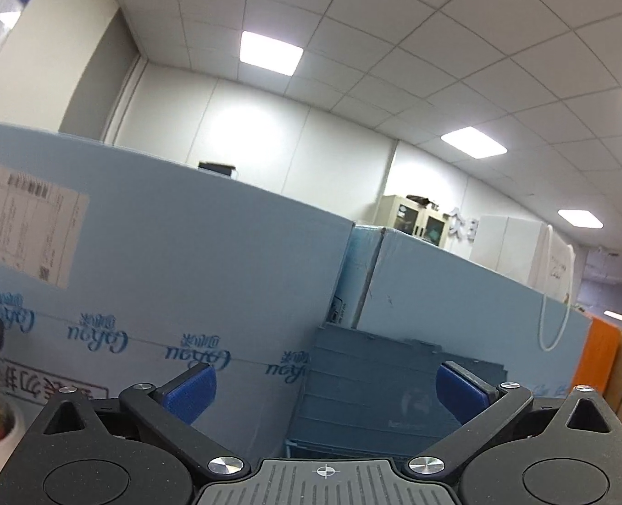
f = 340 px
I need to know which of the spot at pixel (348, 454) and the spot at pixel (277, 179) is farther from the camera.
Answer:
Of the spot at pixel (348, 454) and the spot at pixel (277, 179), the one farther from the camera is the spot at pixel (277, 179).
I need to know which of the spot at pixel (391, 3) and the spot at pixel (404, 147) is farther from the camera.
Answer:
Of the spot at pixel (391, 3) and the spot at pixel (404, 147), the one farther from the camera is the spot at pixel (404, 147).
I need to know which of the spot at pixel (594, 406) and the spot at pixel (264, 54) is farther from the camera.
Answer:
Of the spot at pixel (594, 406) and the spot at pixel (264, 54), the one farther from the camera is the spot at pixel (264, 54).
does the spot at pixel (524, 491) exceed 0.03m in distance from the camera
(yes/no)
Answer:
yes
